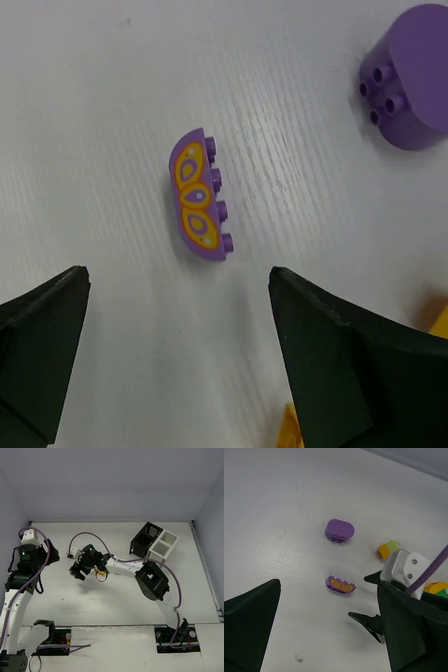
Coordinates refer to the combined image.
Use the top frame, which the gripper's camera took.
Is the plain purple rounded lego near column 422, row 79 beyond where the jaws end up after a 3.3 centimetres advance along their pointing direction?
a. No
b. Yes
-> b. Yes
what sideways move puts the gripper in line with the plain purple rounded lego near column 422, row 79?
a. left by 11 centimetres
b. right by 11 centimetres
-> b. right by 11 centimetres
